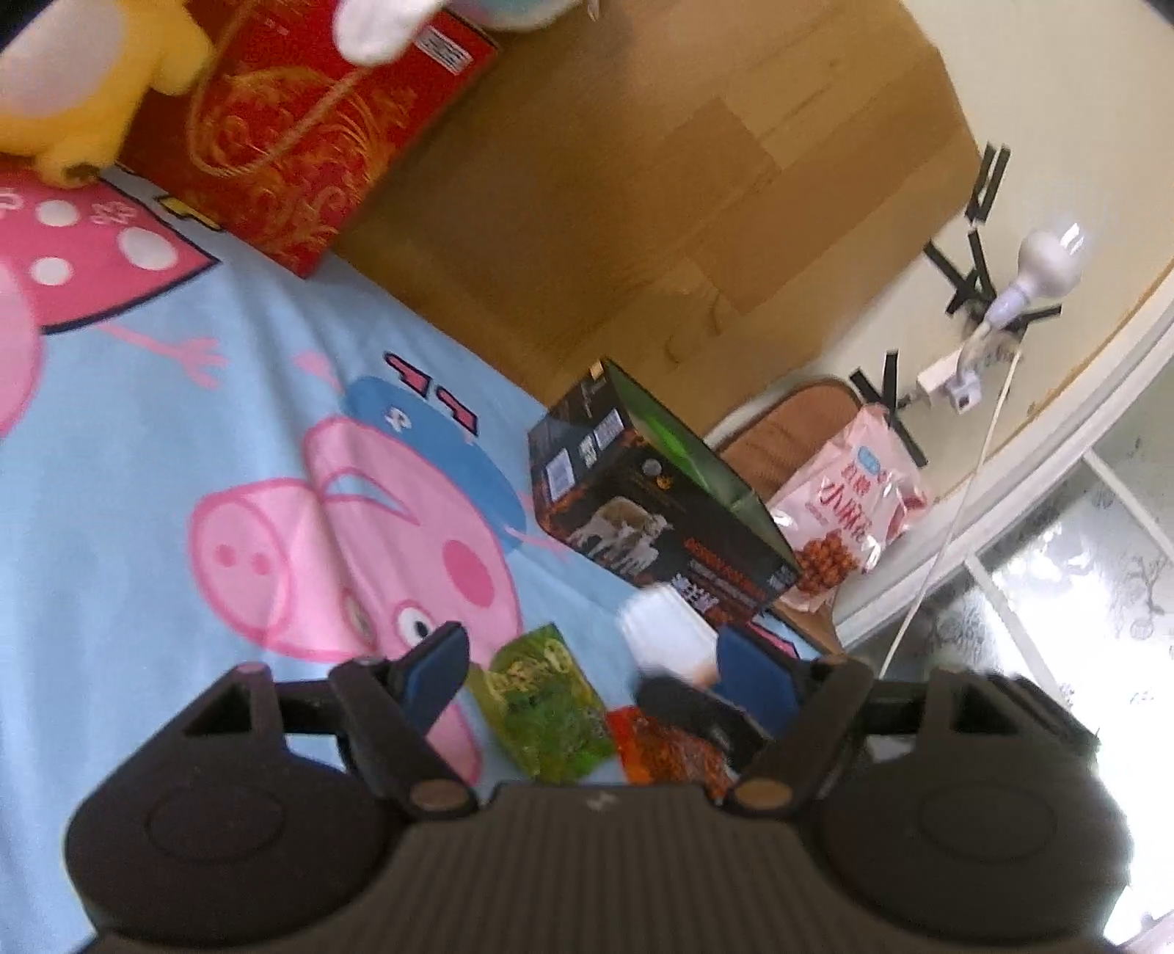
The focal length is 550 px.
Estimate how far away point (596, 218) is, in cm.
41.0
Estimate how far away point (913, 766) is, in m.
0.060
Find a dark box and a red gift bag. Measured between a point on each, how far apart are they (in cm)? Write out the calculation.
Dark box: at (629, 488), depth ≈ 31.6 cm
Red gift bag: at (283, 137), depth ≈ 22.9 cm
Offset in the image plane ≈ 29.2 cm
Depth offset = 31.6 − 22.9 = 8.7 cm
Total distance = √(offset in the image plane² + depth offset²) = √(29.2² + 8.7²) = 30.5 cm
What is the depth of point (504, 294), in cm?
44.2
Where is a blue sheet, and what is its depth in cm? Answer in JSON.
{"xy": [246, 459], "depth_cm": 18.1}
